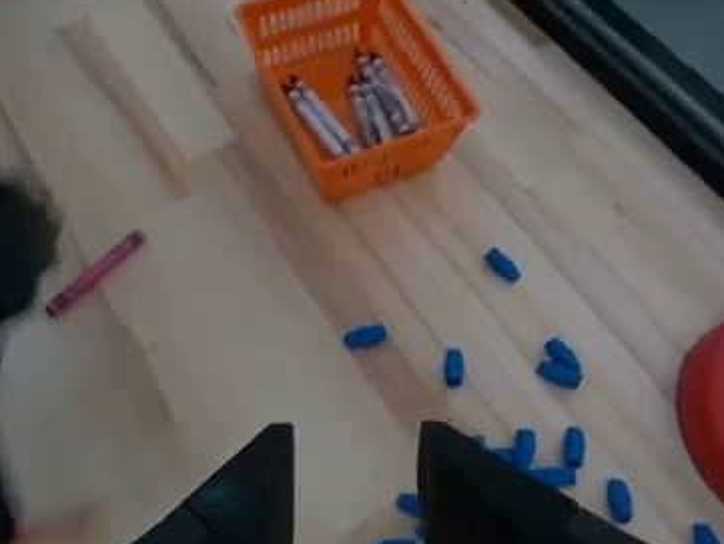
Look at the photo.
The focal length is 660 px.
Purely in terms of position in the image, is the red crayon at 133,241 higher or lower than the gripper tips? In the image, the red crayon at 133,241 appears higher than the gripper tips.
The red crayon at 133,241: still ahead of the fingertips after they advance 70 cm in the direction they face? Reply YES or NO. NO
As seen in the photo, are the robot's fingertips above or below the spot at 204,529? The robot's fingertips appear above the spot at 204,529 in the photo.
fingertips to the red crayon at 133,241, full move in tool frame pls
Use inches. You'd move 4.5 in to the left, 1.4 in down and 12.8 in forward.
